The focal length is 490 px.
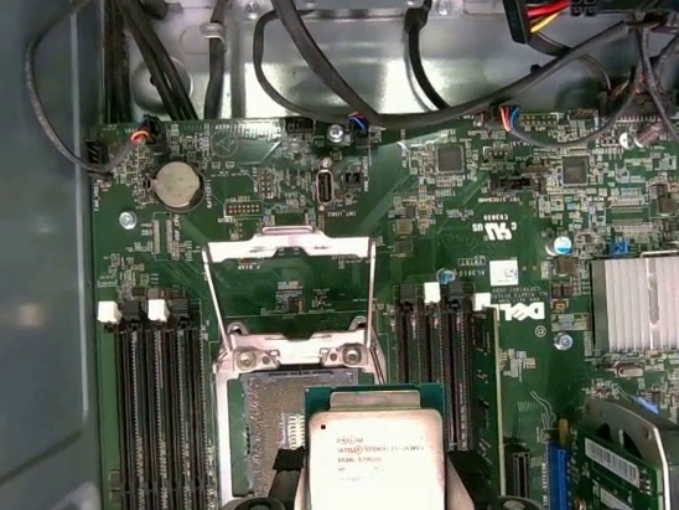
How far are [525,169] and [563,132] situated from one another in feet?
0.085

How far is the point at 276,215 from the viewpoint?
224mm

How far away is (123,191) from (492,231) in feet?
0.554

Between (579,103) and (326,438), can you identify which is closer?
(326,438)

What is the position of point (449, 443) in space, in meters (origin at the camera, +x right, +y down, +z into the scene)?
(0.050, 0.085, 0.216)

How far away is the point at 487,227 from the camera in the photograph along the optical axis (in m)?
0.225

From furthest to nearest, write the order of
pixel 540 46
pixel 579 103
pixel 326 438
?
pixel 579 103 > pixel 540 46 > pixel 326 438

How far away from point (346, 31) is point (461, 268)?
12.9cm

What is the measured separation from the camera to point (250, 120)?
8.91 inches

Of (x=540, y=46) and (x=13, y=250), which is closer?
(x=13, y=250)

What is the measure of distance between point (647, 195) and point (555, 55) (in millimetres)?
79

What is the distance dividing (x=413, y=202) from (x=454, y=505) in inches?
5.23

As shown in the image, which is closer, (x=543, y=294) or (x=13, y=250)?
(x=13, y=250)

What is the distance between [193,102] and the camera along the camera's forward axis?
0.799 ft

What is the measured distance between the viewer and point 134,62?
0.243 metres

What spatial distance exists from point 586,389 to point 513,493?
58mm

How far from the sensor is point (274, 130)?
227 mm

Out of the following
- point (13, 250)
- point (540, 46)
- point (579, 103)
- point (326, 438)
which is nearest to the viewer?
point (326, 438)

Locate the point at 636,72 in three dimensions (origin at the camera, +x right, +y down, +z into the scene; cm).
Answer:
(13.4, -8.2, 22.0)

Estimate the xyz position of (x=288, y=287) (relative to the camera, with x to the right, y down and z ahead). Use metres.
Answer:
(-0.023, 0.015, 0.222)

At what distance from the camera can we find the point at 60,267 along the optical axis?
7.85 inches

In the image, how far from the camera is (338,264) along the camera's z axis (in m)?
0.223

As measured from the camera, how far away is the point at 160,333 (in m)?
0.215
